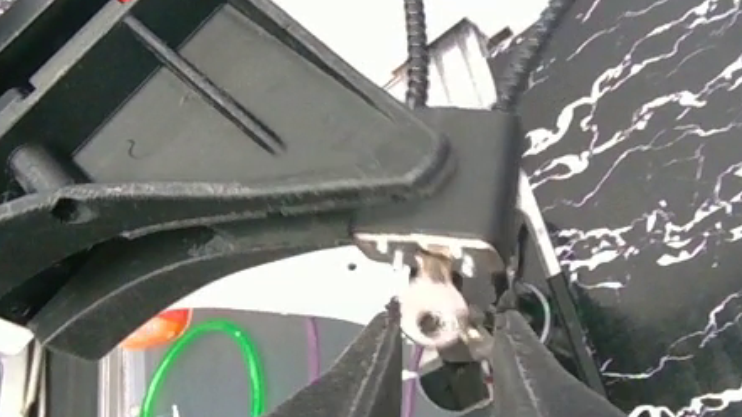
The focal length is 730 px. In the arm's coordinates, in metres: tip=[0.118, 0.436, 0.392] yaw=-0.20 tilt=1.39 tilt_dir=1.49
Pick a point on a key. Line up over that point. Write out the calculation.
Key: at (433, 305)
Going straight down, the gripper lands at: (447, 324)
Gap right in the picture: about -0.002 m
Gap up in the picture: about 0.004 m
Picture right, in the arm's axes = (cos(yaw), sin(yaw)) = (cos(-0.20), sin(-0.20)) = (0.980, -0.199)
Picture up, in the arm's axes = (-sin(yaw), cos(yaw)) = (0.199, 0.980)
Move = gap right * picture right + gap up * picture up = -0.002 * (0.980, -0.199) + 0.004 * (0.199, 0.980) = (-0.001, 0.004) m
Target = tip + move = (0.118, 0.436) + (-0.001, 0.004) = (0.117, 0.440) m
Length of the move = sqrt((-0.001)^2 + 0.004^2) = 0.004 m
Already lined up (within 0.02 m)? 0.004 < 0.02, so yes
